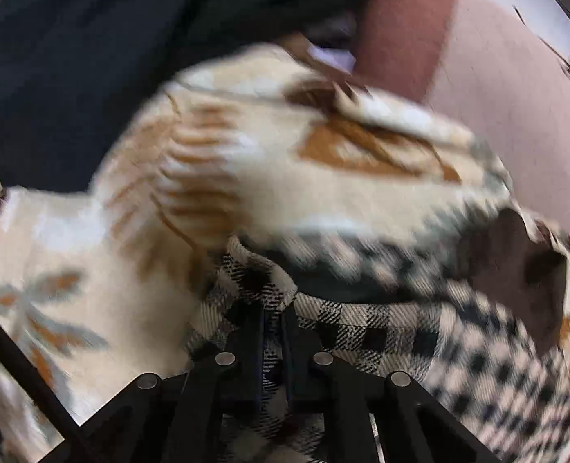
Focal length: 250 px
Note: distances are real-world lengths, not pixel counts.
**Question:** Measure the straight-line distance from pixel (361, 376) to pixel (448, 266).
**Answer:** 9 cm

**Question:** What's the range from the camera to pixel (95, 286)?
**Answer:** 10 cm

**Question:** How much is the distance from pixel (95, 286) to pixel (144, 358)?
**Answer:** 5 cm

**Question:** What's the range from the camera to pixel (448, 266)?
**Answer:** 12 cm

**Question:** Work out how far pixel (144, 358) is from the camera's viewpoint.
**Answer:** 9 cm

